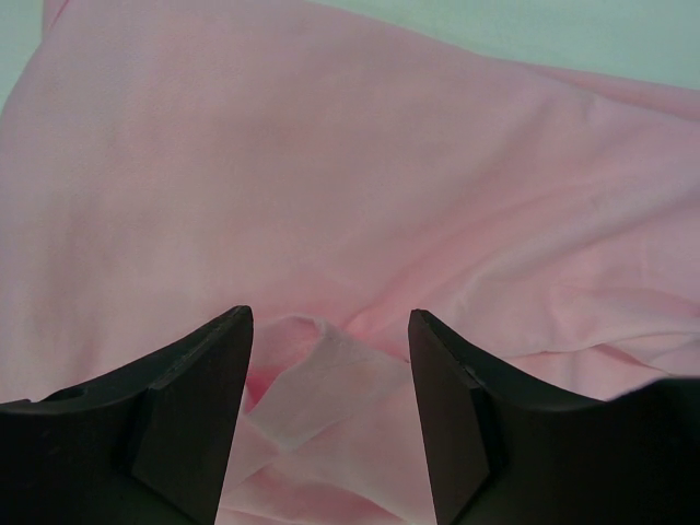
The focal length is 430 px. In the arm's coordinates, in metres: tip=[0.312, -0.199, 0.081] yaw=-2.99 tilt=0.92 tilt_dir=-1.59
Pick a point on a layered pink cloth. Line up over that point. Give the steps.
Layered pink cloth: at (326, 168)
Going straight down, the gripper lands at: (308, 306)
Offset right in the picture ≈ 0.009 m
Offset up in the picture ≈ 0.067 m
Picture right, in the arm's axes = (cos(yaw), sin(yaw)) = (cos(-2.99), sin(-2.99)) = (-0.989, -0.151)
Picture up, in the arm's axes = (-sin(yaw), cos(yaw)) = (0.151, -0.989)
Move = offset right * picture right + offset up * picture up = 0.009 * (-0.989, -0.151) + 0.067 * (0.151, -0.989) = (0.001, -0.068) m
Target = tip + move = (0.312, -0.199) + (0.001, -0.068) = (0.313, -0.267) m
Length of the move = sqrt(0.001^2 + (-0.068)^2) = 0.068 m
Lined up before the move (within 0.02 m)? 0.068 >= 0.02, so no
